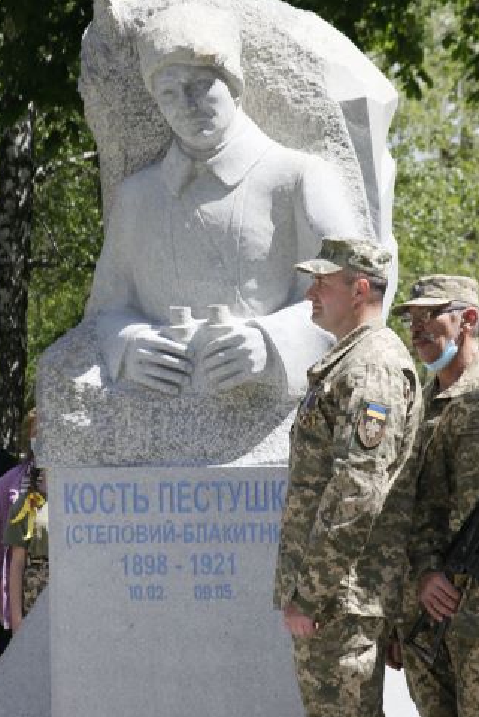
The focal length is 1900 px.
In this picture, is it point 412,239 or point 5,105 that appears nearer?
point 5,105

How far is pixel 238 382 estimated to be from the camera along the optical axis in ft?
20.8

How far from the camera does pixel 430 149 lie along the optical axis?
30.8 m

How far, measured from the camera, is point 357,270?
18.7 ft

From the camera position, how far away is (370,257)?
5.68 meters

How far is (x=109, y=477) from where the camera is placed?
6.44 meters

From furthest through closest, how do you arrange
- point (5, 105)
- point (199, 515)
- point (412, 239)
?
point (412, 239)
point (5, 105)
point (199, 515)

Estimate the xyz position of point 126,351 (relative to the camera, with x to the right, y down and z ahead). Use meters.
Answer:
(-0.39, -0.03, 6.50)

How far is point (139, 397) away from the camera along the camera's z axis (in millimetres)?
6465

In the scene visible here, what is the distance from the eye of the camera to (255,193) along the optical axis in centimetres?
662

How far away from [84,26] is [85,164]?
30.4 feet

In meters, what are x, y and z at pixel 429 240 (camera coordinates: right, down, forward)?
(2.78, -1.73, 27.86)

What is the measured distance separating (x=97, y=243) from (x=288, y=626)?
1779cm

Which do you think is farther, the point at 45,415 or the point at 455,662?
the point at 45,415

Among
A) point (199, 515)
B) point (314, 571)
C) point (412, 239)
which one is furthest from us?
point (412, 239)

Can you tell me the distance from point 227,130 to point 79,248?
16731 mm

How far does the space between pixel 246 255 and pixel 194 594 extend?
1.19 meters

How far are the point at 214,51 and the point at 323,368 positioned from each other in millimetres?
1490

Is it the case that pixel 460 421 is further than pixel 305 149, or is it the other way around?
pixel 305 149

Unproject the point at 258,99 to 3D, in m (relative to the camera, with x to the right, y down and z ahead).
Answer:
(0.07, -0.94, 6.89)

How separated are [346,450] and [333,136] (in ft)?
5.92

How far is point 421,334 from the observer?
621 centimetres

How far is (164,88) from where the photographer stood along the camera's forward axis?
6.63 m
